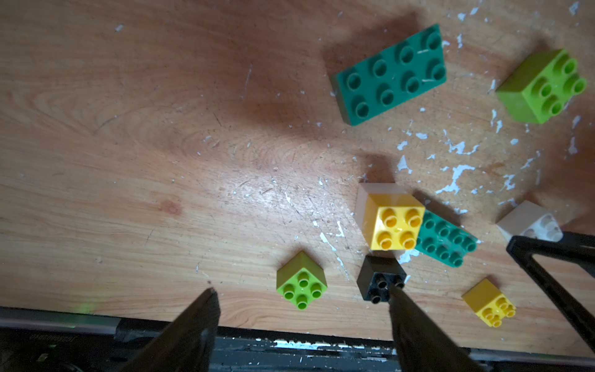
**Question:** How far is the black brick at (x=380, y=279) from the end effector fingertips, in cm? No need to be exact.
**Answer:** 11 cm

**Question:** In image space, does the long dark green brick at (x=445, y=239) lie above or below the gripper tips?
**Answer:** above

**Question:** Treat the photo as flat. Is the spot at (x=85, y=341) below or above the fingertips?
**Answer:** below

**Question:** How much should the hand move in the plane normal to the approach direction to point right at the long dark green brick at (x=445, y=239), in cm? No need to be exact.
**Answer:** right by 12 cm and down by 3 cm

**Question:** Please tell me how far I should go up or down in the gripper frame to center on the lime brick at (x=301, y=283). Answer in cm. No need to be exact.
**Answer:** down by 6 cm

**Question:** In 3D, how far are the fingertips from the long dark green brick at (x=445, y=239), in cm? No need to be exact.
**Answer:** 14 cm

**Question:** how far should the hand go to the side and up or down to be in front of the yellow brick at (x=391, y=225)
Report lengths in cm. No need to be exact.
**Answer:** right by 6 cm and up by 0 cm

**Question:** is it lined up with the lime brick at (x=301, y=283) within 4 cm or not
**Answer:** no

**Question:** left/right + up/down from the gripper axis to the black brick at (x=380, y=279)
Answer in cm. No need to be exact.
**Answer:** right by 7 cm and down by 6 cm

